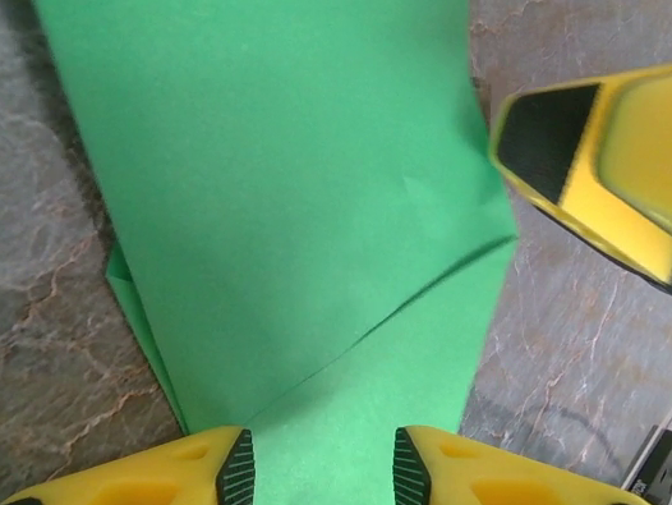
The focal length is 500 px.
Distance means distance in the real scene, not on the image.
Can you estimate how far pixel column 202, row 380 is from pixel column 509, row 288?
about 4.4 in
Let me check the distance from pixel column 56, row 425 to pixel column 537, row 42.
about 6.0 in
From where this photo was taken, how far away is pixel column 56, row 425?
about 2.7 in
